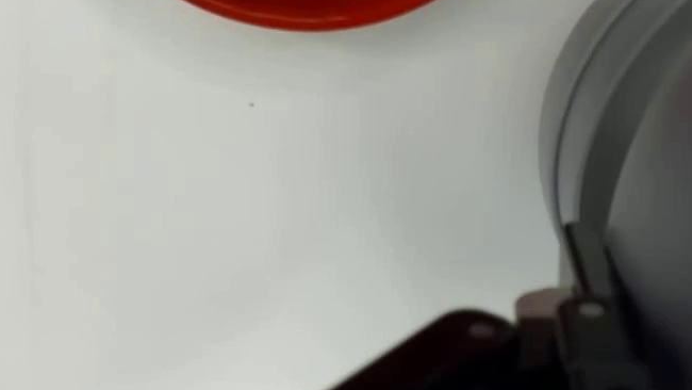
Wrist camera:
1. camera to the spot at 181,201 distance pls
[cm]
Estimated at 33.7 centimetres.
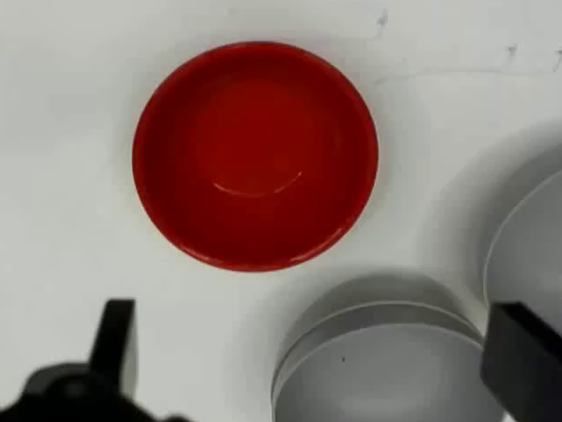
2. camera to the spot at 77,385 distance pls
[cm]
Estimated at 11.0 centimetres.
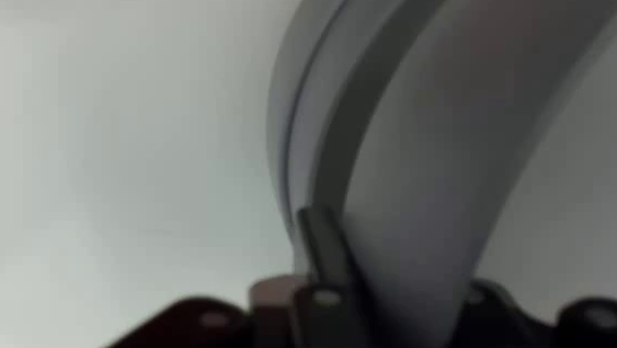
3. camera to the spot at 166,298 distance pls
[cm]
Estimated at 33.0 centimetres.
